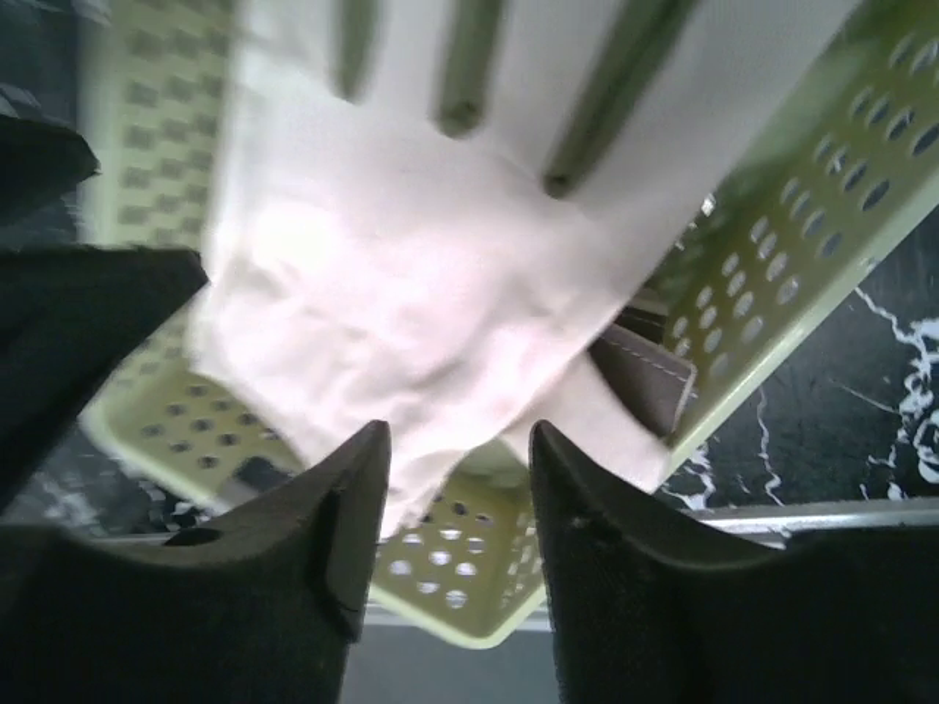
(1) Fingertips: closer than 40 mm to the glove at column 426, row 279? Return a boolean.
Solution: false
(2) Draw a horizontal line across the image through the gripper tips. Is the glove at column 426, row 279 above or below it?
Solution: above
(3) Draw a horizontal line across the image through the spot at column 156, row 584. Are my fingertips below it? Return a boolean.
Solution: false
